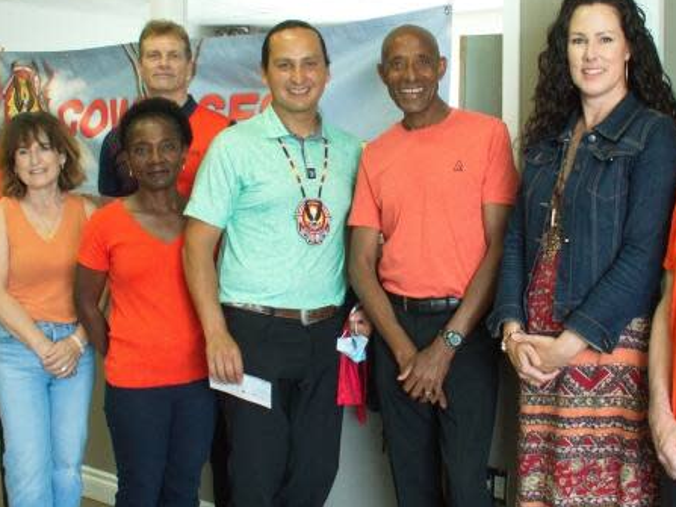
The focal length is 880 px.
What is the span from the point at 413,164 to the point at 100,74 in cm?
178

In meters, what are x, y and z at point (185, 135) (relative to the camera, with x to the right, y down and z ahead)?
(-0.42, -0.32, 2.41)

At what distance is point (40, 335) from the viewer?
2.45 m

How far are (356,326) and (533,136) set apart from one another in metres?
0.69

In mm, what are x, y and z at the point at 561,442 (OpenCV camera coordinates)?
(479, 404, 1856)

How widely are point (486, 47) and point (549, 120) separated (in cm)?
59

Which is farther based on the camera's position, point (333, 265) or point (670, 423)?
point (333, 265)

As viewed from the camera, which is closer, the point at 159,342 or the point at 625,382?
the point at 625,382

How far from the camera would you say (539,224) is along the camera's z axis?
1.94 metres

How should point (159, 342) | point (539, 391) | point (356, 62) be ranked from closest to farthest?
point (539, 391) < point (159, 342) < point (356, 62)

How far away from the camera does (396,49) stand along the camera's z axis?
226 cm

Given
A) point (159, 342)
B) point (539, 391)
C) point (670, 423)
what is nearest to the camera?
point (670, 423)

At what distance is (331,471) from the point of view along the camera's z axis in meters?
2.39

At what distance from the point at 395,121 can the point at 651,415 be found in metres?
1.32

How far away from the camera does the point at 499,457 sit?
2.54 meters

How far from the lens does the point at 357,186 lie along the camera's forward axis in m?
2.31

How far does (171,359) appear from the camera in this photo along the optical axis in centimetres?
233

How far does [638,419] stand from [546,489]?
0.27 m

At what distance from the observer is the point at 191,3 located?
3.28 metres

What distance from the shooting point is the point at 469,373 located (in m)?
2.19

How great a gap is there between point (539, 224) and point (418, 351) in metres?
0.47

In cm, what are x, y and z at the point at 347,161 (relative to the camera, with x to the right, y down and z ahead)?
(3, -25, 240)

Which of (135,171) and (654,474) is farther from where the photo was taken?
(135,171)
